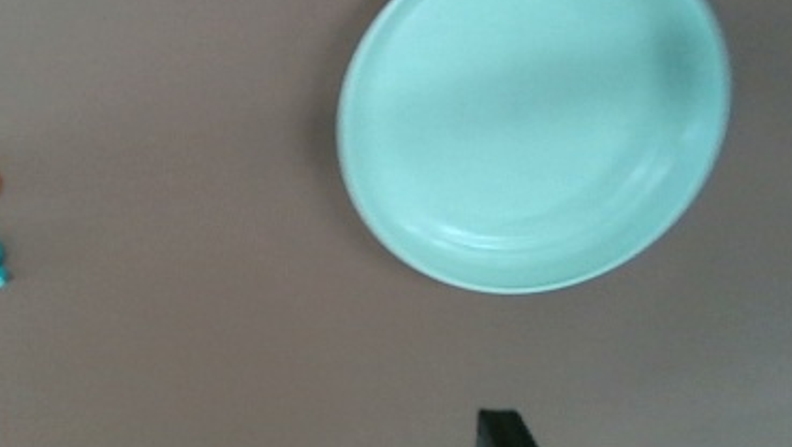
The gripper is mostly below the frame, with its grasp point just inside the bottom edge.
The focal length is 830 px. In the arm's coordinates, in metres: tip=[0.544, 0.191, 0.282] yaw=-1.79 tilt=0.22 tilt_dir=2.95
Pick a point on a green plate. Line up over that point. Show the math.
Green plate: at (533, 110)
Going straight down, the gripper lands at: (266, 60)
Offset right in the picture ≈ 0.140 m
Offset up in the picture ≈ -0.028 m
Picture right, in the arm's axes = (cos(yaw), sin(yaw)) = (cos(-1.79), sin(-1.79)) = (-0.217, -0.976)
Picture up, in the arm's axes = (-sin(yaw), cos(yaw)) = (0.976, -0.217)
Move = offset right * picture right + offset up * picture up = 0.140 * (-0.217, -0.976) + (-0.028) * (0.976, -0.217) = (-0.058, -0.131) m
Target = tip + move = (0.544, 0.191) + (-0.058, -0.131) = (0.486, 0.060) m
Length of the move = sqrt((-0.058)^2 + (-0.131)^2) = 0.143 m
Lined up before moving (within 0.02 m)? 0.143 >= 0.02, so no
